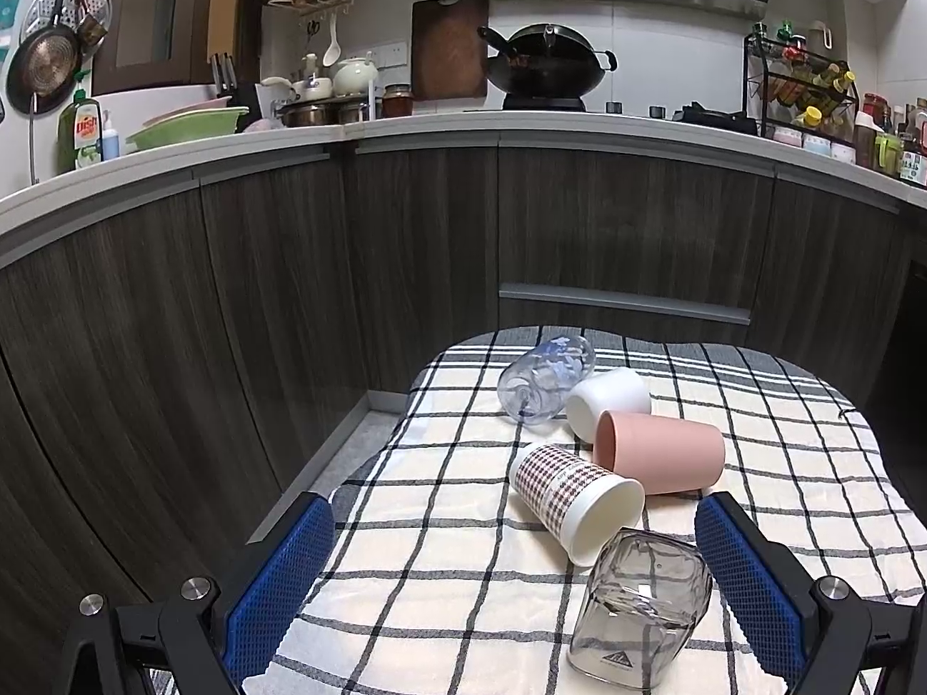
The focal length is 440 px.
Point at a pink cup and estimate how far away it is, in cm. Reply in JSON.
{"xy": [659, 451], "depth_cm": 33.5}
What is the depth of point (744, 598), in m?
0.08
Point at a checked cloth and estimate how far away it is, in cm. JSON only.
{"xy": [448, 601], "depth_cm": 27.3}
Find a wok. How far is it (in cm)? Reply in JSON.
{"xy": [545, 66], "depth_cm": 86.9}
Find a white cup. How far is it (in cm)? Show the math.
Position in the image: (609, 398)
Opposite edges: (568, 421), (645, 380)
Span in the image = √((645 - 568)² + (421 - 380)²) = 87 px
True span ≈ 8.6 cm
Distance = focal length × true span / span in the image = 440 × 8.6 / 87 = 43.5 cm
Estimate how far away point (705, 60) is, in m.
1.05
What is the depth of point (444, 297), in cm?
103.4
